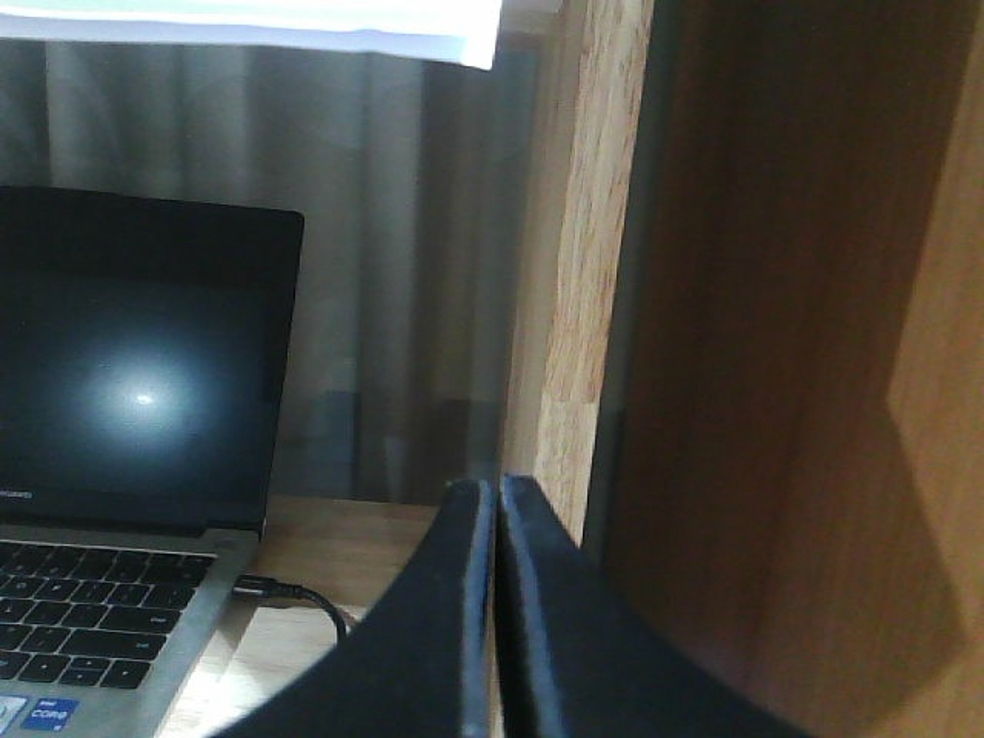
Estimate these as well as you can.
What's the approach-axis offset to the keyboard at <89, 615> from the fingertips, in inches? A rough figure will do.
8

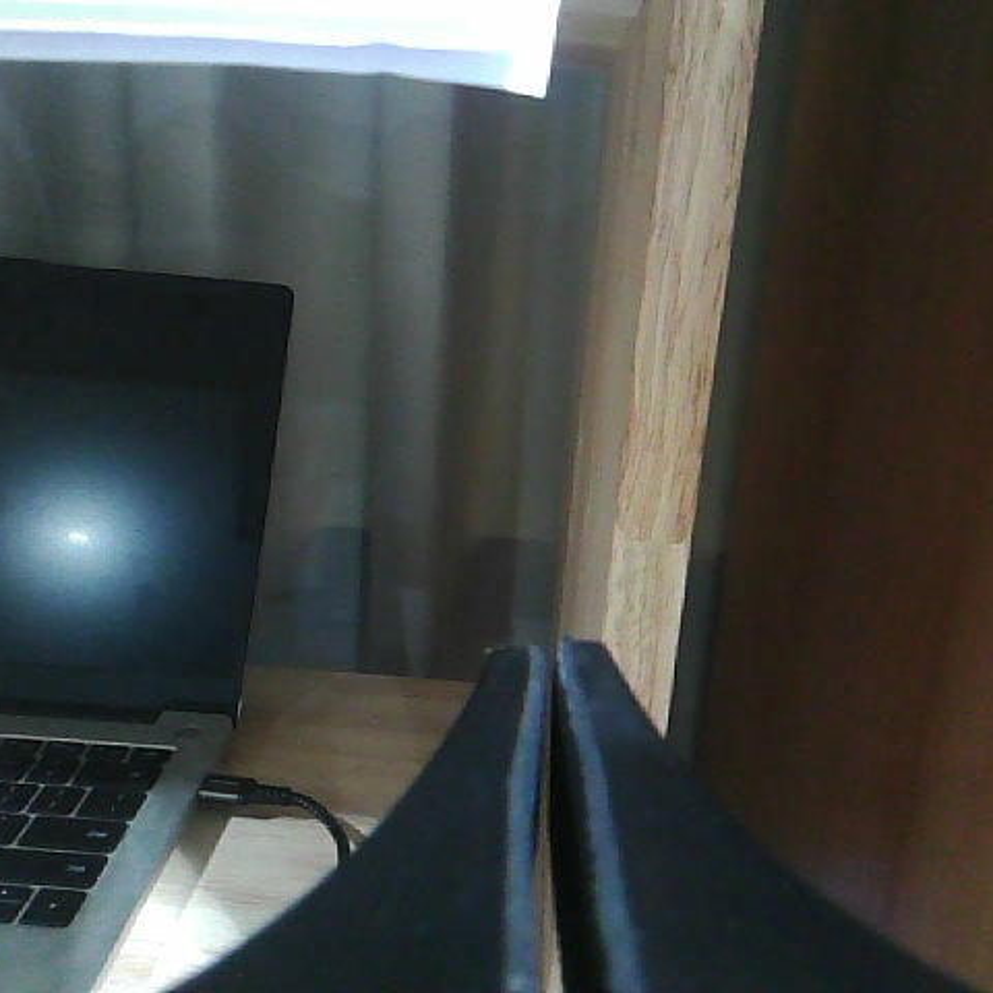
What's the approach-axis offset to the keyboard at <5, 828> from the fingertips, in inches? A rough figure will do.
8

